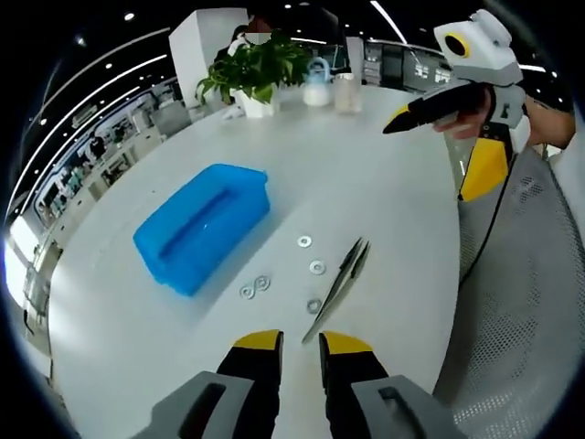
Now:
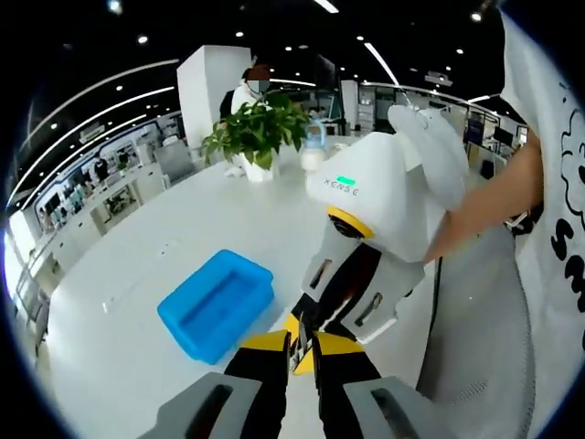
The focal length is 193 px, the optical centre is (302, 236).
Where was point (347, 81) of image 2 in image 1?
[353, 38]
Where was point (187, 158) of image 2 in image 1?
[185, 117]
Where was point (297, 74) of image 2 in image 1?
[298, 31]
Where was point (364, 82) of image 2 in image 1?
[370, 39]
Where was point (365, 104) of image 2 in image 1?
[371, 61]
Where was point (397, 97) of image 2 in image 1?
[405, 56]
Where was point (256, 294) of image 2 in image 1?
[246, 200]
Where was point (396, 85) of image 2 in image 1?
[404, 43]
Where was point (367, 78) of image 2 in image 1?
[374, 35]
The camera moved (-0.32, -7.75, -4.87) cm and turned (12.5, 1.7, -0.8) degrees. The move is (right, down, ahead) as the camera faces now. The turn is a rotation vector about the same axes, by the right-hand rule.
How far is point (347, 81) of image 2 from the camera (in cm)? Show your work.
Match in image 1: (353, 38)
Lens distortion: too large to triangulate
Depth: about 406.1 cm
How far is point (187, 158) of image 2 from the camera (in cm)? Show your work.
Match in image 1: (185, 117)
Lens distortion: too large to triangulate
Depth: about 191.7 cm
